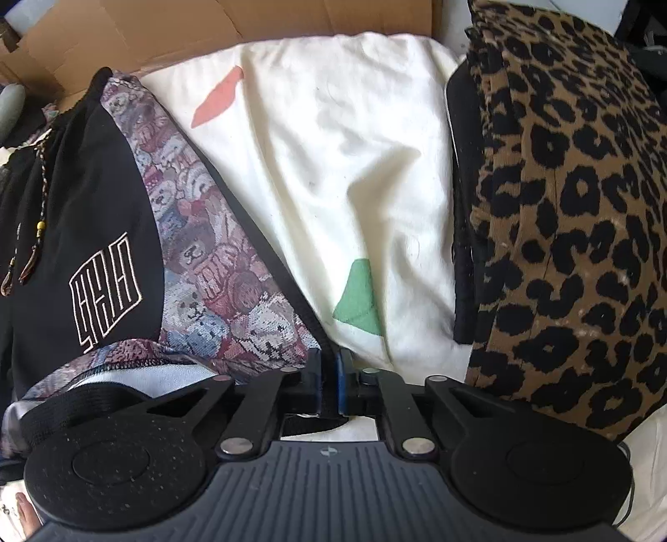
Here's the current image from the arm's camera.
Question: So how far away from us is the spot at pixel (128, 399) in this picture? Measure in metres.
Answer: It's about 0.117 metres away.

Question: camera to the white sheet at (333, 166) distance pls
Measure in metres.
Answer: Maybe 0.198 metres.

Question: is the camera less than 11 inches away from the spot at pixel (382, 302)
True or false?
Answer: True.

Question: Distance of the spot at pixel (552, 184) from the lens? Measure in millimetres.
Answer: About 106 millimetres from the camera.

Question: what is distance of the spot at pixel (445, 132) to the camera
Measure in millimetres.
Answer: About 184 millimetres.

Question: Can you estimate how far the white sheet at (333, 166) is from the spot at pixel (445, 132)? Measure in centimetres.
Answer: They're about 8.1 centimetres apart.

